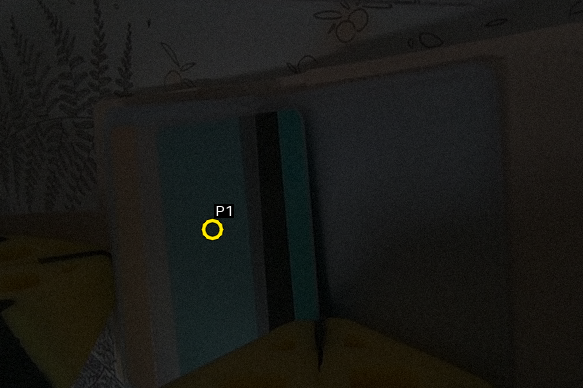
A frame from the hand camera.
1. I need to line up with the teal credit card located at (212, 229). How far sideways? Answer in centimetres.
Left by 2.6 cm.
